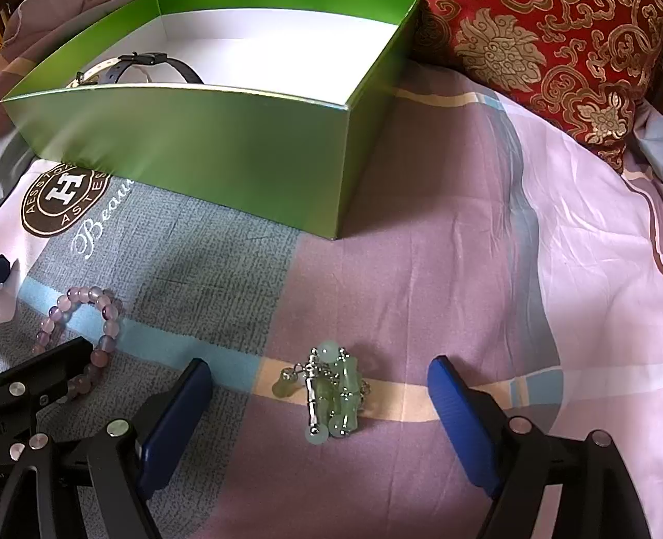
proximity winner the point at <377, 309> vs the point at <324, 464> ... The point at <324, 464>
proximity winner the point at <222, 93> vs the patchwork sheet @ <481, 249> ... The point at <222, 93>
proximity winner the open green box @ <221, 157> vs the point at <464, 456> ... The point at <464, 456>
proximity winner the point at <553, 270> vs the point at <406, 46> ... The point at <553, 270>
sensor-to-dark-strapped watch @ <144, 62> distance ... 13.3 centimetres
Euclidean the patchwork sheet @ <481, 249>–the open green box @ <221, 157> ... 12.5 centimetres
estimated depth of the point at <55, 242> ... 13.9 centimetres
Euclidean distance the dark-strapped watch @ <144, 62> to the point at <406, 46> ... 16.7 centimetres
